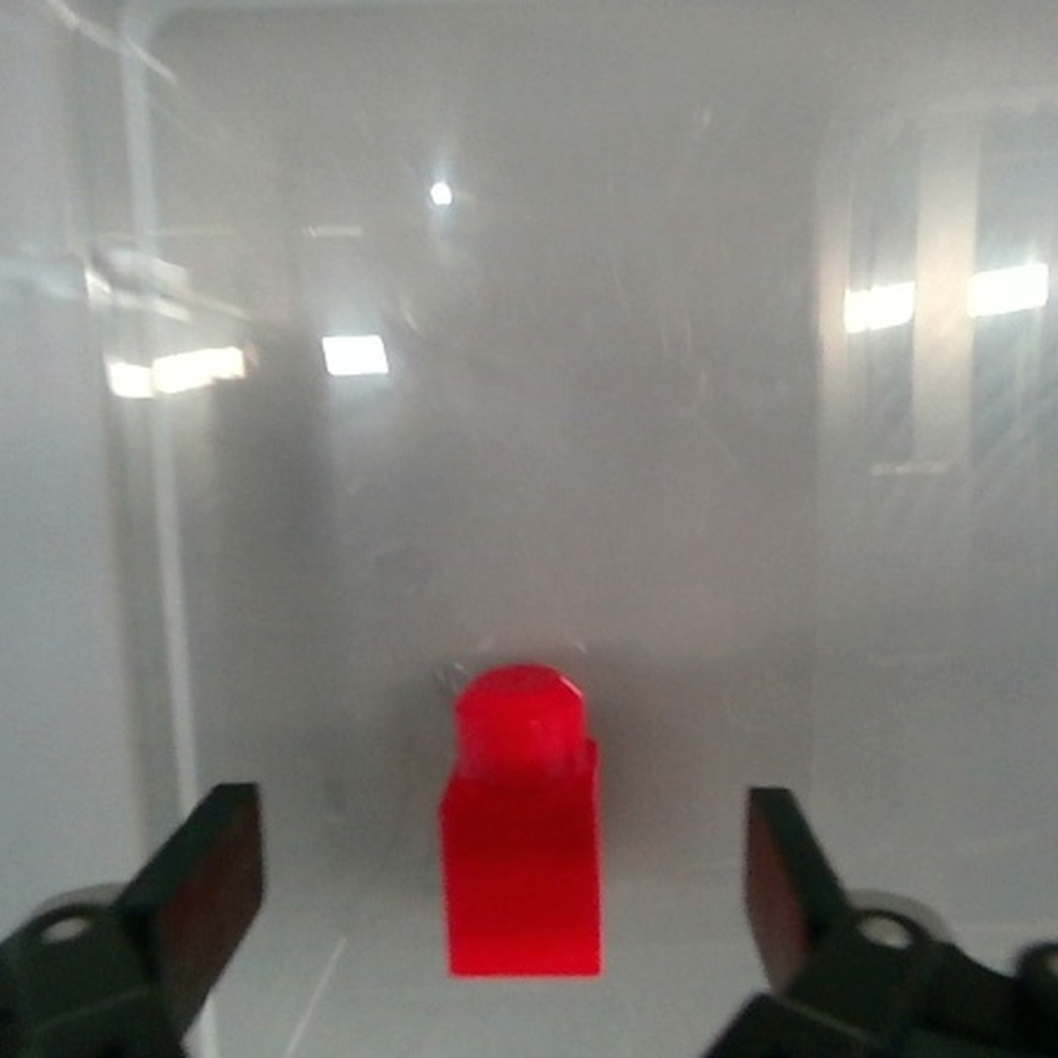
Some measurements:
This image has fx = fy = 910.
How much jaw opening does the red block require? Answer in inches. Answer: 1.2 in.
